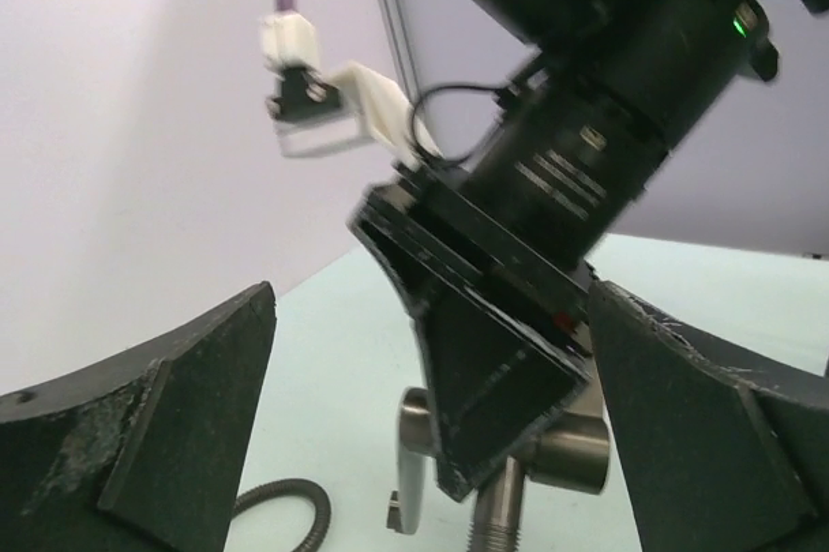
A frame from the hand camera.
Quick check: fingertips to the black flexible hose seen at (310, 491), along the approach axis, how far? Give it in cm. 4.8
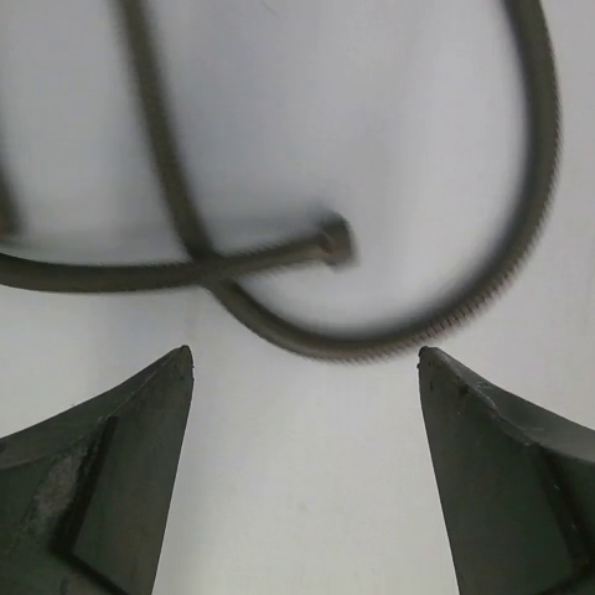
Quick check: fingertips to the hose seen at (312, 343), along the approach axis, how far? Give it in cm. 5.5
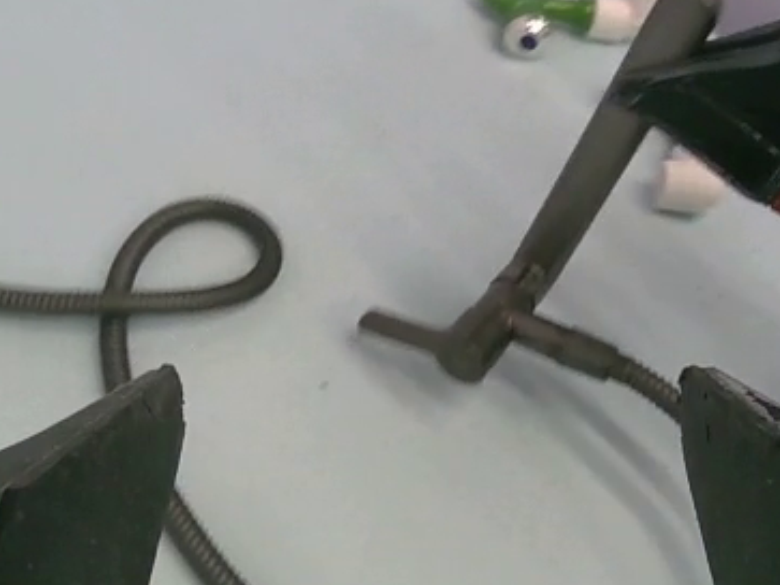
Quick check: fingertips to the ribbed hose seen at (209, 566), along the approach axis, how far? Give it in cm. 5.4
